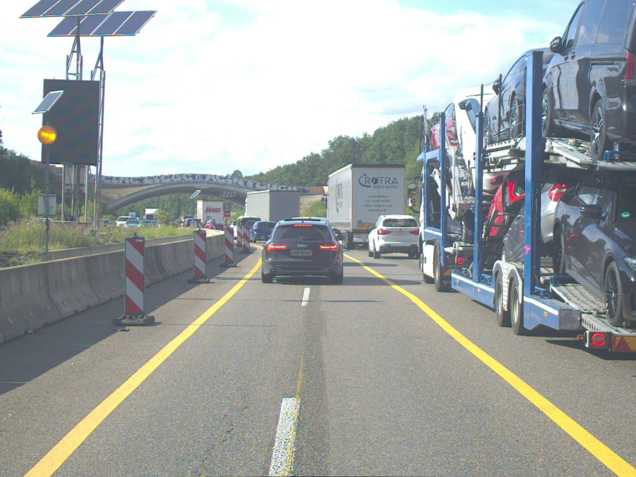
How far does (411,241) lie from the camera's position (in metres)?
50.5

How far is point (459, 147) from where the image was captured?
26150 mm

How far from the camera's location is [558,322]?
15.0 metres

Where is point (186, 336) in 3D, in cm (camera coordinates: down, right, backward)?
(120, -162, -1676)

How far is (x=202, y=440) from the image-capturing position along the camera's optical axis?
923 cm

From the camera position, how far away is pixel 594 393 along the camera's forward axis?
40.4ft

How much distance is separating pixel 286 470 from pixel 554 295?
8.17 m

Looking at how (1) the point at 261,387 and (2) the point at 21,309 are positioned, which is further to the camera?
(2) the point at 21,309

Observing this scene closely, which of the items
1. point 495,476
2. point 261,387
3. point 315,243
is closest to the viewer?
point 495,476

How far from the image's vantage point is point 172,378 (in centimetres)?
1269

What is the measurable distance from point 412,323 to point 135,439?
34.2 feet

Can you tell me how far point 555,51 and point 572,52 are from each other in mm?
700

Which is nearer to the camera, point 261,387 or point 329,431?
point 329,431

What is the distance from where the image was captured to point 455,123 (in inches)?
1028

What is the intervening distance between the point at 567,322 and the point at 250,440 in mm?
6321

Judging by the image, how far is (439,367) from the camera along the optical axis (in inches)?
546

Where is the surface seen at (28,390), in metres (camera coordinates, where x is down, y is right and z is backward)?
(1.30, -2.50, -11.74)

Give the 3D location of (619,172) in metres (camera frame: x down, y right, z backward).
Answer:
(-0.64, 2.93, -13.23)

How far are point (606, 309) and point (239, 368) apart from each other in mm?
4080

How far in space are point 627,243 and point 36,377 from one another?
592 centimetres

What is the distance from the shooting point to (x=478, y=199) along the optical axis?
25.0 metres

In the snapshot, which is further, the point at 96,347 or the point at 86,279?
the point at 86,279

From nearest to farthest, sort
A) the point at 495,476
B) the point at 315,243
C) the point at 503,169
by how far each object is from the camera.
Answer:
the point at 495,476, the point at 503,169, the point at 315,243
